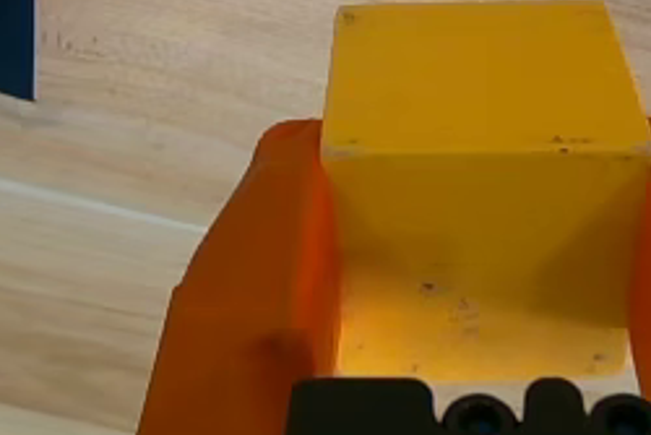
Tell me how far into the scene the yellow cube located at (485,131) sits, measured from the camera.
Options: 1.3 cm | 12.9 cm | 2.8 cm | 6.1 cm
12.9 cm
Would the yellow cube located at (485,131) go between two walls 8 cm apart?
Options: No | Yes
Yes
